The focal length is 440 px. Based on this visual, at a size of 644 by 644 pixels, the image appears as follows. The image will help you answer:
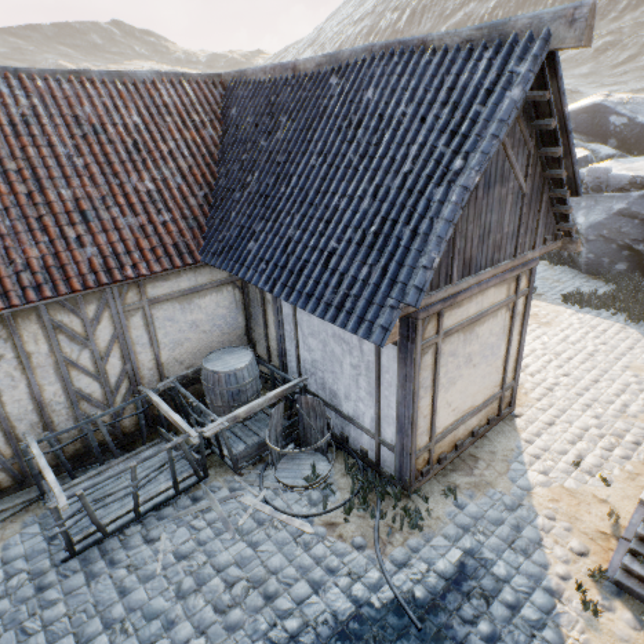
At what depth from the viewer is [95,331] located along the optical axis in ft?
23.3

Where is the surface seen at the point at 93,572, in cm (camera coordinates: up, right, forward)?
(-317, -287, 581)

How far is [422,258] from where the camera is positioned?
15.2ft

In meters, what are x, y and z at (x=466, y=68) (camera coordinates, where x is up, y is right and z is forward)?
(3.08, 1.76, 5.21)

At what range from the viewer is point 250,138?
818 cm

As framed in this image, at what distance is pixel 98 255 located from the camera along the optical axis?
274 inches

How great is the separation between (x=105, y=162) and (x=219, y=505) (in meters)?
5.97

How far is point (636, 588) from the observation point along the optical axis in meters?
4.94

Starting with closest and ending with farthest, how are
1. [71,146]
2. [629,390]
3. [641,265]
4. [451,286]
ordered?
1. [451,286]
2. [71,146]
3. [629,390]
4. [641,265]

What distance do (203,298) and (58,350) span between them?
235 cm

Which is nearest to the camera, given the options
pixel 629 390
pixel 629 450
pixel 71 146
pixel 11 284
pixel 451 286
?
pixel 451 286

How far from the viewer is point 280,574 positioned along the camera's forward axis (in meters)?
5.58

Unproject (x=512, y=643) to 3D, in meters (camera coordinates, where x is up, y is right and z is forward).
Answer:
(-3.43, 2.05, 4.66)

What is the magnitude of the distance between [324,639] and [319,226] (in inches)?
192

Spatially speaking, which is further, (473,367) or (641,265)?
(641,265)

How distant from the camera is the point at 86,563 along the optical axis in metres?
5.94

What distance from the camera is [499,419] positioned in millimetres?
7871

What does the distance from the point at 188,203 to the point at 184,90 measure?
2.95m

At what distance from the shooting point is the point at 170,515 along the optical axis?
258 inches

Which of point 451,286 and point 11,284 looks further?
point 11,284

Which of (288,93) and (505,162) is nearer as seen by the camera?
(505,162)

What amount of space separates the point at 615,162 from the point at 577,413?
16.4 meters

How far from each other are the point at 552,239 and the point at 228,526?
6.73 m
